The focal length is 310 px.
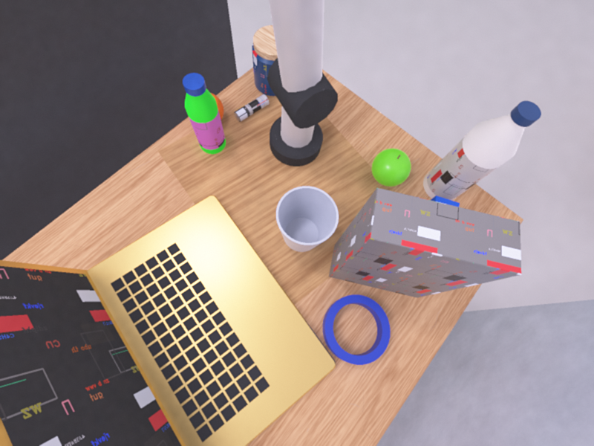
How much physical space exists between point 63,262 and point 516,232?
2.034 ft

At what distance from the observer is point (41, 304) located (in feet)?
1.164

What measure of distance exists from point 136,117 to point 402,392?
2.644 feet

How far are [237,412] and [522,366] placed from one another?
0.594 m

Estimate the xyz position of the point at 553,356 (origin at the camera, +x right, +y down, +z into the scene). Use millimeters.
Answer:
(496, 258, 597)

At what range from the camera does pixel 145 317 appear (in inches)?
18.15

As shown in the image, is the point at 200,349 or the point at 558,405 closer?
the point at 200,349

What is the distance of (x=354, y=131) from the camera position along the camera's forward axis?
0.614 metres

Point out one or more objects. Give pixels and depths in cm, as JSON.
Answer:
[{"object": "battery", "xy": [251, 108], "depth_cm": 58.9}, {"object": "bottle", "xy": [480, 152], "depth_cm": 43.7}, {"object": "box", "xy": [425, 246], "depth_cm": 30.0}, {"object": "cup", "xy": [306, 218], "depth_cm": 54.0}]

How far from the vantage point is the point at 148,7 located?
59.7cm

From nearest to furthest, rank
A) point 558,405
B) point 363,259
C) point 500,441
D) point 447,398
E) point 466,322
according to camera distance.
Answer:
point 363,259
point 558,405
point 500,441
point 447,398
point 466,322

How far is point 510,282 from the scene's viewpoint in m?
1.246

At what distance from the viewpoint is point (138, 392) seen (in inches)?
15.72

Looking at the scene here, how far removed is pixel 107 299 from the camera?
46.5 cm

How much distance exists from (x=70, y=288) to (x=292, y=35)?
0.426 meters

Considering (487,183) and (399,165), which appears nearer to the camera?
(399,165)

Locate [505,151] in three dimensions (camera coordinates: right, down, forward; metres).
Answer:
(0.286, -0.098, 0.424)

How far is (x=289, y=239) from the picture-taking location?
432mm
